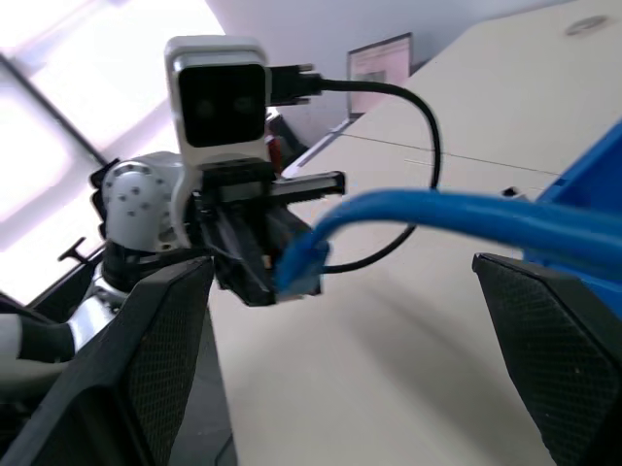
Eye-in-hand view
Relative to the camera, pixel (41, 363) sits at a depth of 32.8 cm.
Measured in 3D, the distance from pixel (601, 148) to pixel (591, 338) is 23.3 cm.
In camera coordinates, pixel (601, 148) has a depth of 23.5 cm.
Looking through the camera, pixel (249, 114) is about 18.4 cm away.
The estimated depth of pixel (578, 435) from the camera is 6.3 cm.
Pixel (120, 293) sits 31.4 cm from the camera.
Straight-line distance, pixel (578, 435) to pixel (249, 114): 16.7 cm.
